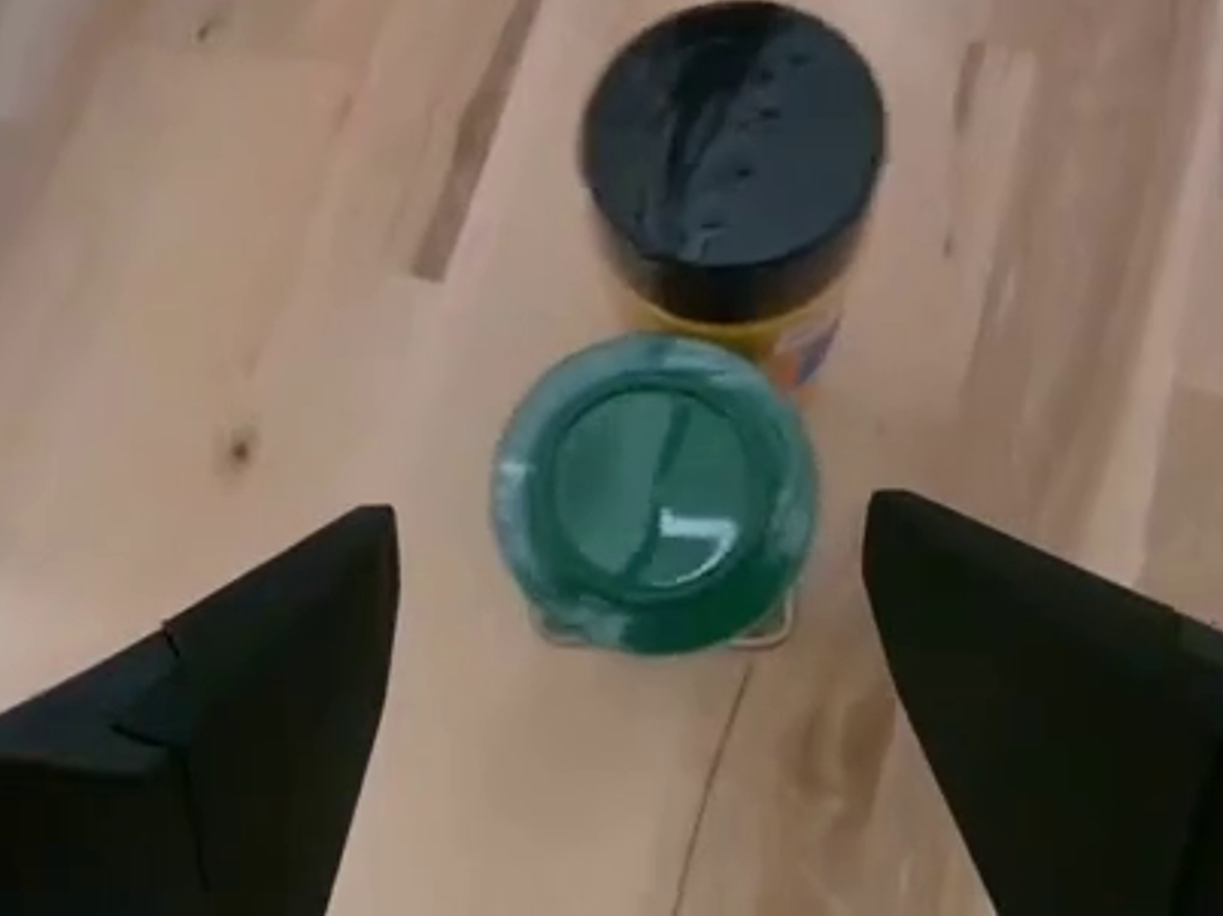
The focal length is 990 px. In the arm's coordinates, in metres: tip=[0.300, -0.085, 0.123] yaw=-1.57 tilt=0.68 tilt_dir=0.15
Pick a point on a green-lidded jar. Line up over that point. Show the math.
Green-lidded jar: at (650, 483)
Going straight down, the gripper lands at: (635, 578)
Error right in the picture ≈ 0.002 m
Error up in the picture ≈ 0.013 m
Picture right, in the arm's axes = (cos(yaw), sin(yaw)) = (cos(-1.57), sin(-1.57)) = (0.001, -1.000)
Picture up, in the arm's axes = (-sin(yaw), cos(yaw)) = (1.000, 0.001)
Move = error right × picture right + error up × picture up = 0.002 × (0.001, -1.000) + 0.013 × (1.000, 0.001) = (0.013, -0.002) m
New position = tip + move = (0.300, -0.085) + (0.013, -0.002) = (0.313, -0.087) m
Length of the move = √(0.013² + (-0.002)²) = 0.013 m
Lined up before moving (within 0.02 m)? 0.013 < 0.02, so yes
